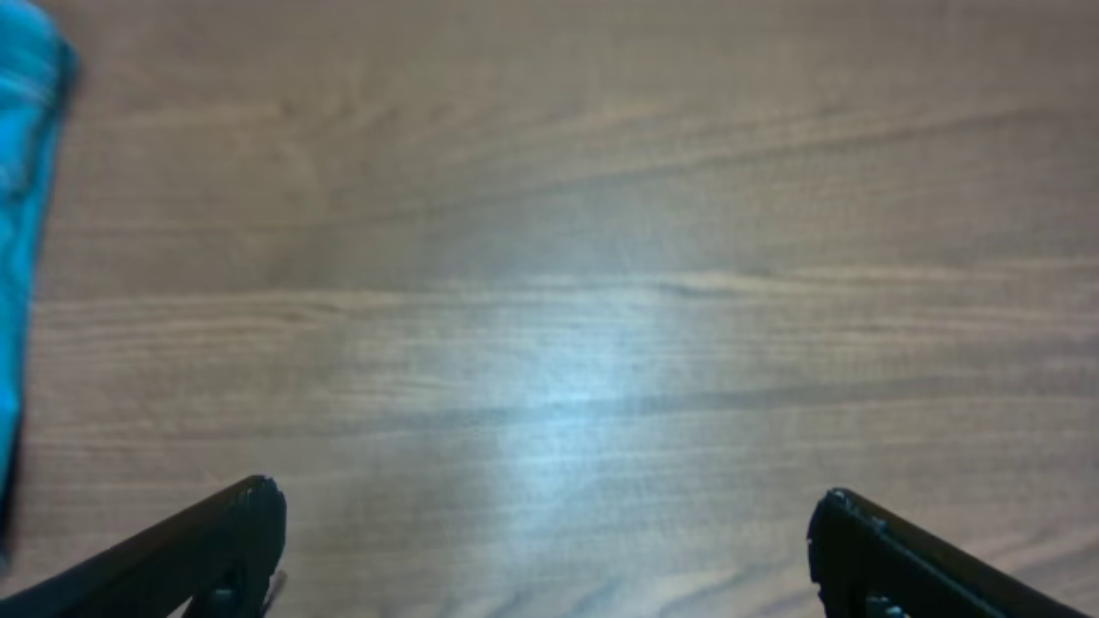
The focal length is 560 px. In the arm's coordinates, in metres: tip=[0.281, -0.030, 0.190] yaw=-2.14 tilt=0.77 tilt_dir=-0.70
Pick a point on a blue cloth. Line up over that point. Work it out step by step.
Blue cloth: pixel (36, 54)
Where the gripper would land: (499, 494)
Error right in the image ≈ -0.246 m
Error up in the image ≈ 0.214 m
Image right, in the arm's axes = (cos(yaw), sin(yaw)) = (cos(-2.14), sin(-2.14)) = (-0.539, -0.842)
Image up, in the arm's axes = (-sin(yaw), cos(yaw)) = (0.842, -0.539)
Move = error right × image right + error up × image up = -0.246 × (-0.539, -0.842) + 0.214 × (0.842, -0.539) = (0.313, 0.092) m
Goal = tip + move = (0.281, -0.030) + (0.313, 0.092) = (0.594, 0.062) m
Length of the move = √(0.313² + 0.092²) = 0.326 m
Lined up to begin with (within 0.02 m)? 0.326 ≥ 0.02, so no
